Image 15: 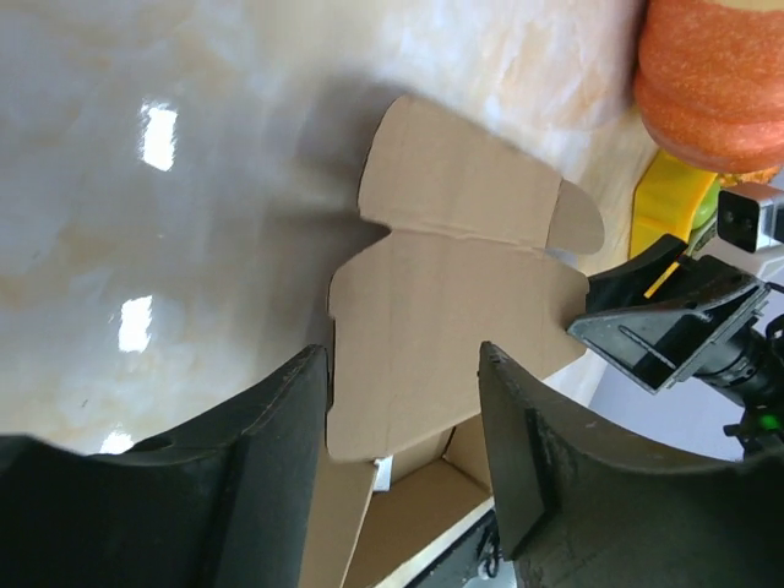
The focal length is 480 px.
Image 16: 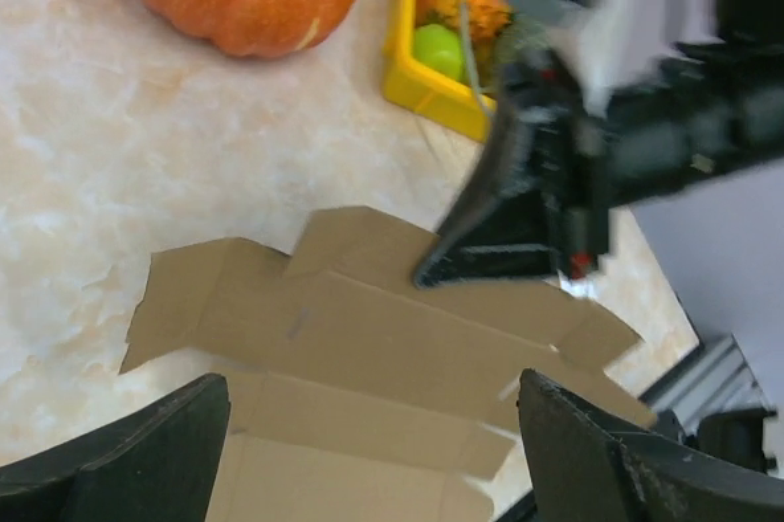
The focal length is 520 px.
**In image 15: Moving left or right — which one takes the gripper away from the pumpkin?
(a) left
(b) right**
a

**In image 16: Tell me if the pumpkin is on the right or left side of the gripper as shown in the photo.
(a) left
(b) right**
a

